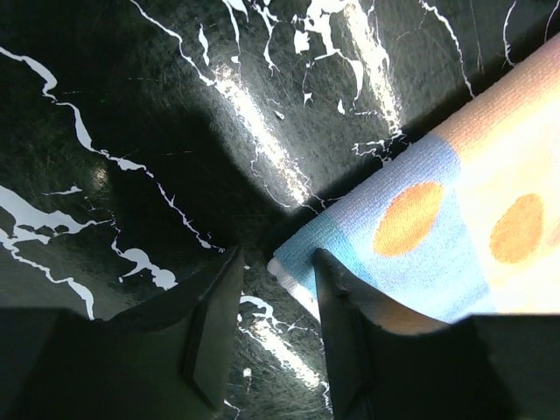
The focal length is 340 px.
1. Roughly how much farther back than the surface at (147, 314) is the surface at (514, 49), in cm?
~8.6 cm.
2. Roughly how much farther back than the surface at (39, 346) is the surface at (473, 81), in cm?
~12.5 cm.
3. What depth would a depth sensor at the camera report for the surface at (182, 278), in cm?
~14.8 cm.
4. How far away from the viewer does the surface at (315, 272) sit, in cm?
~14.9 cm.
